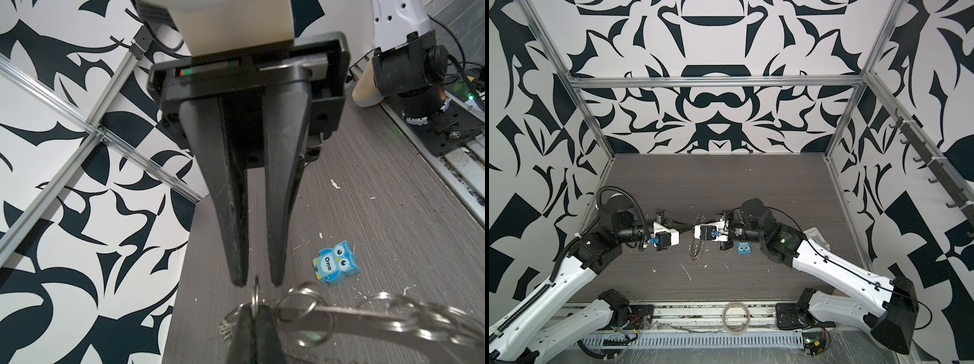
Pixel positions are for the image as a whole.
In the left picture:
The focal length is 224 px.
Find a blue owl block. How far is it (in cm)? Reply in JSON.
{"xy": [335, 263], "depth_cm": 36.9}
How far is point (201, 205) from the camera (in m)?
0.897
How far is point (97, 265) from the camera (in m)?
0.599
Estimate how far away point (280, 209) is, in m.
0.094
